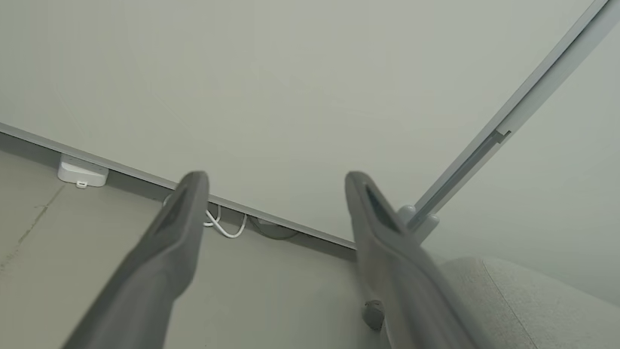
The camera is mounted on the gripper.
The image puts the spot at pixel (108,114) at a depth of 668 mm.
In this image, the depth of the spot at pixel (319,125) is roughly 747 mm.
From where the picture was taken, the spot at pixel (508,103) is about 783 mm away.
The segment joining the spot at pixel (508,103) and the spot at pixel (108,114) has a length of 811 mm.
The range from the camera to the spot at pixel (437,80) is 726 mm.
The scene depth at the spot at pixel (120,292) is 67 mm.
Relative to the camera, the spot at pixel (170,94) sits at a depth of 663 mm.
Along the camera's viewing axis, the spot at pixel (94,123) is 675 mm out.
